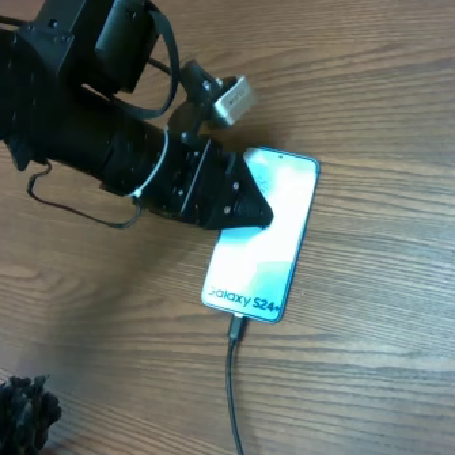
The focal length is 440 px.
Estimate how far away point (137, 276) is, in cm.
47.4
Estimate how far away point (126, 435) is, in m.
0.437
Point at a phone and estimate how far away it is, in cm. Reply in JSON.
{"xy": [247, 283], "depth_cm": 41.5}
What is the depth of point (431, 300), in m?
0.362
